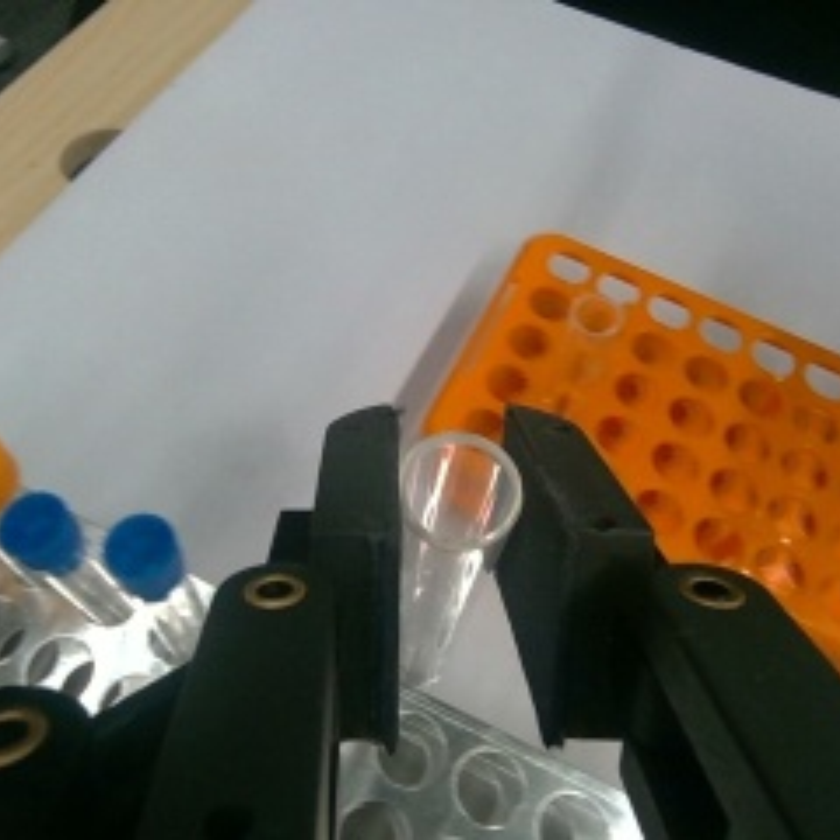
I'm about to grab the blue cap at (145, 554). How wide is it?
That'd be about 1.9 centimeters.
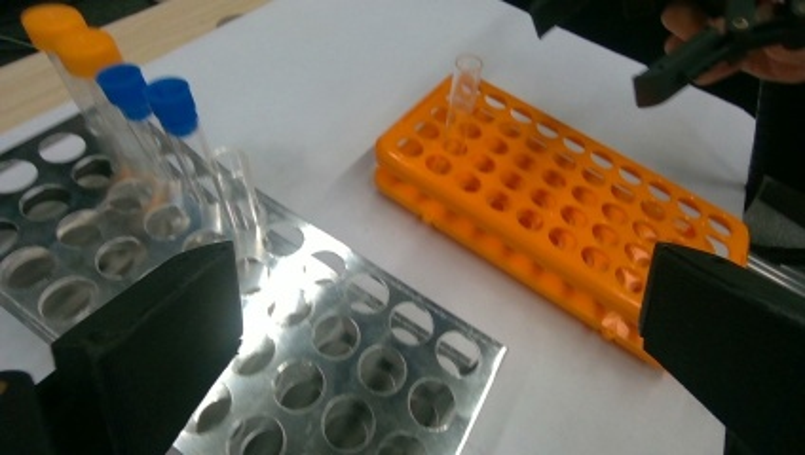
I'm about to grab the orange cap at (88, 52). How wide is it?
That'd be about 2.1 centimeters.
